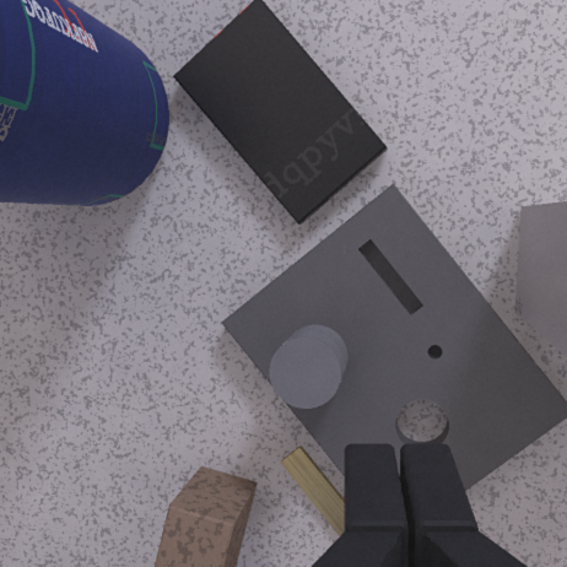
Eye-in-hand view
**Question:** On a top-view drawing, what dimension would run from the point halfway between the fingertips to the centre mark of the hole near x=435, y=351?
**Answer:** 14 millimetres

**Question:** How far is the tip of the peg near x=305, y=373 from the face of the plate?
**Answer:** 27 millimetres

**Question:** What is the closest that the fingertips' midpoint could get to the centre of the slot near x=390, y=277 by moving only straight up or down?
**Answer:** 32 millimetres

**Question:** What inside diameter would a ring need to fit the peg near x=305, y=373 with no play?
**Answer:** 23 millimetres

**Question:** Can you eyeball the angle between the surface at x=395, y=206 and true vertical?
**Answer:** 90 degrees

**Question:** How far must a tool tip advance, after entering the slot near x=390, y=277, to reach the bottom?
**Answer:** 7 millimetres

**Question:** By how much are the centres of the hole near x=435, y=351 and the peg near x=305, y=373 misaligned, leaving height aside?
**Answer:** 43 millimetres

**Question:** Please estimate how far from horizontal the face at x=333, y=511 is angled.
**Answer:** 0 degrees

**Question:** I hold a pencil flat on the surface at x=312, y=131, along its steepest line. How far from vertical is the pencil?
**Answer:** 90 degrees

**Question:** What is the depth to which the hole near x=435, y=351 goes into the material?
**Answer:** 6 millimetres

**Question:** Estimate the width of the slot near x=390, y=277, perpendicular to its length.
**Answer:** 6 millimetres

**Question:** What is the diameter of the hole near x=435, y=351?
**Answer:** 5 millimetres

